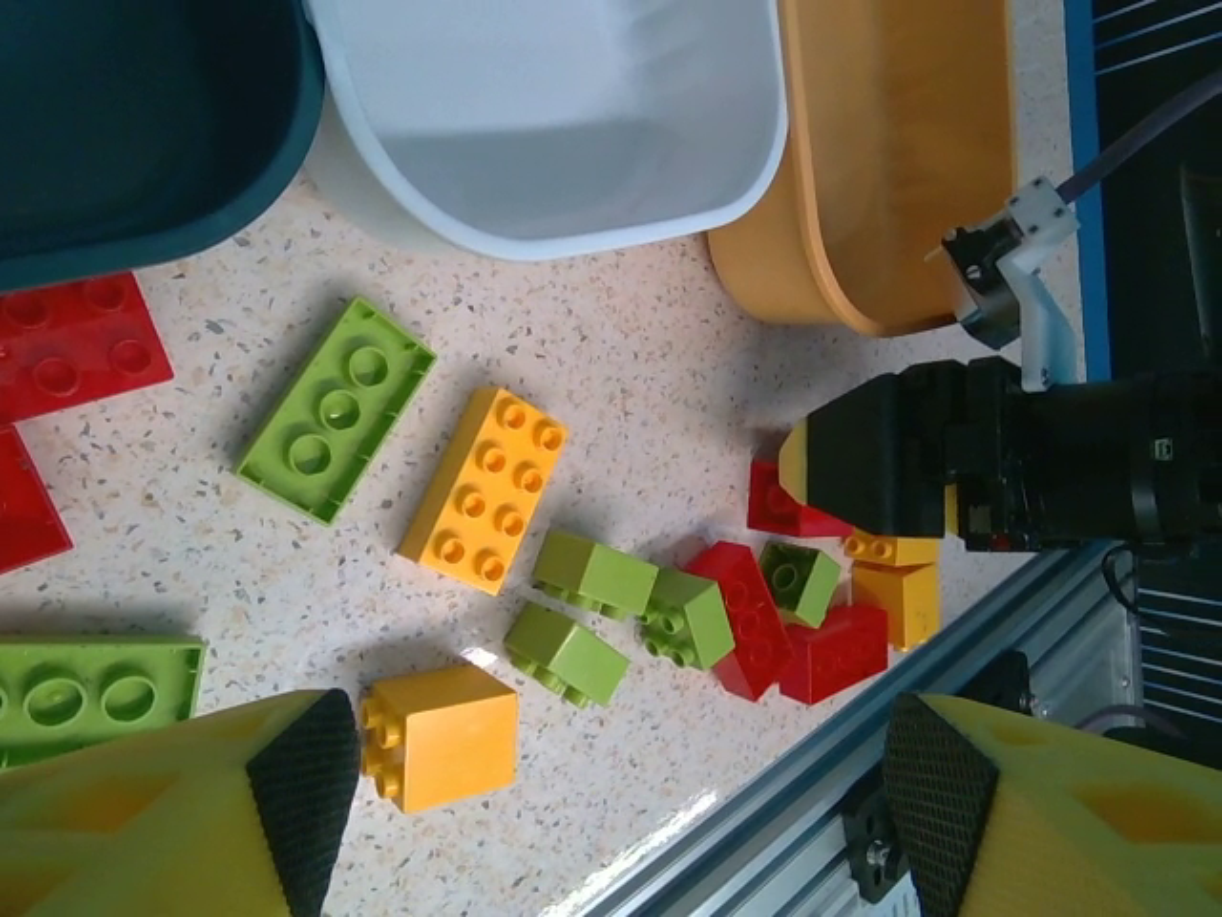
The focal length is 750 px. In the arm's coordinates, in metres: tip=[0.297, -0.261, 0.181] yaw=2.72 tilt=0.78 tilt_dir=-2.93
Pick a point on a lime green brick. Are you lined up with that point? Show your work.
Lime green brick: pixel (562, 654)
Going straight down, the gripper lands at: (278, 552)
Error right in the image: about 0.082 m
Error up in the image: about -0.040 m
Image right, in the arm's axes = (cos(yaw), sin(yaw)) = (cos(2.72), sin(2.72)) = (-0.912, 0.409)
Image up, in the arm's axes = (-sin(yaw), cos(yaw)) = (-0.409, -0.912)
Move = error right * image right + error up * image up = 0.082 * (-0.912, 0.409) + (-0.040) * (-0.409, -0.912) = (-0.058, 0.070) m
Goal = tip + move = (0.297, -0.261) + (-0.058, 0.070) = (0.239, -0.191) m
Length of the move = sqrt((-0.058)^2 + 0.070^2) = 0.091 m
Lined up (within 0.02 m)? 0.091 >= 0.02, so no
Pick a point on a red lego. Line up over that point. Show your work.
Red lego: pixel (760, 654)
Going straight down, the gripper lands at: (278, 552)
Error right in the image: about 0.193 m
Error up in the image: about -0.063 m
Image right, in the arm's axes = (cos(yaw), sin(yaw)) = (cos(2.72), sin(2.72)) = (-0.912, 0.409)
Image up, in the arm's axes = (-sin(yaw), cos(yaw)) = (-0.409, -0.912)
Move = error right * image right + error up * image up = 0.193 * (-0.912, 0.409) + (-0.063) * (-0.409, -0.912) = (-0.150, 0.136) m
Goal = tip + move = (0.297, -0.261) + (-0.150, 0.136) = (0.147, -0.125) m
Length of the move = sqrt((-0.150)^2 + 0.136^2) = 0.202 m
Lined up before moving (within 0.02 m)? 0.202 >= 0.02, so no
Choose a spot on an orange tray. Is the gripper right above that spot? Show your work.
Orange tray: pixel (902, 106)
Going straight down, the gripper lands at: (278, 552)
Error right in the image: about 0.307 m
Error up in the image: about 0.207 m
Image right, in the arm's axes = (cos(yaw), sin(yaw)) = (cos(2.72), sin(2.72)) = (-0.912, 0.409)
Image up, in the arm's axes = (-sin(yaw), cos(yaw)) = (-0.409, -0.912)
Move = error right * image right + error up * image up = 0.307 * (-0.912, 0.409) + 0.207 * (-0.409, -0.912) = (-0.365, -0.063) m
Goal = tip + move = (0.297, -0.261) + (-0.365, -0.063) = (-0.068, -0.324) m
Length of the move = sqrt((-0.365)^2 + (-0.063)^2) = 0.370 m
Lined up (within 0.02 m)? 0.370 >= 0.02, so no
